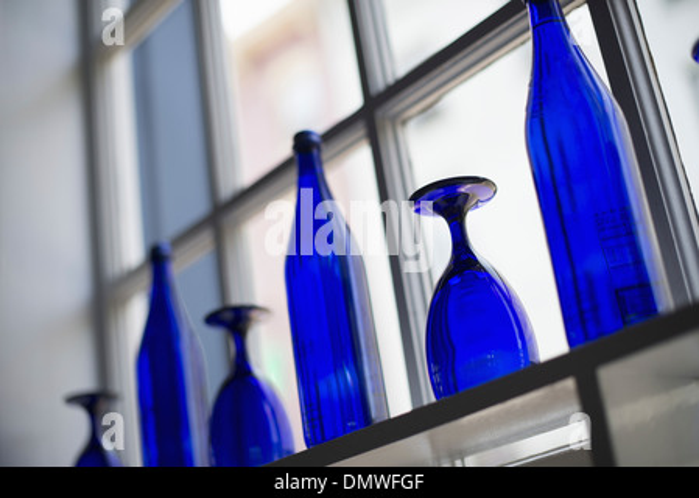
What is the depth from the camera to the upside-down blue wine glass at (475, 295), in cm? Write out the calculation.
Edge pixels: (439, 179), (490, 381)
True span parallel to the image plane ≈ 21.3 cm
Apparent span = sqrt((490 - 439)^2 + (381 - 179)^2) = 208 px
Focal length ≈ 850 px
Distance = focal length * true span / apparent span = 850 * 21.3 / 208 = 87.0 cm
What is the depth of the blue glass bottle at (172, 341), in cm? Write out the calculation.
Edge pixels: (159, 242), (178, 466)
True span parallel to the image plane ≈ 34.9 cm
Apparent span = sqrt((178 - 159)^2 + (466 - 242)^2) = 225 px
Distance = focal length * true span / apparent span = 850 * 34.9 / 225 = 131.8 cm
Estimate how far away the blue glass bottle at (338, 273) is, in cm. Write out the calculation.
Edge pixels: (307, 130), (346, 434)
True span parallel to the image plane ≈ 37.1 cm
Apparent span = sqrt((346 - 307)^2 + (434 - 130)^2) = 306 px
Distance = focal length * true span / apparent span = 850 * 37.1 / 306 = 103.1 cm
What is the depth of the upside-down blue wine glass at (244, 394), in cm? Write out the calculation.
Edge pixels: (240, 304), (253, 466)
True span parallel to the image plane ≈ 22.2 cm
Apparent span = sqrt((253 - 240)^2 + (466 - 304)^2) = 163 px
Distance = focal length * true span / apparent span = 850 * 22.2 / 163 = 115.8 cm
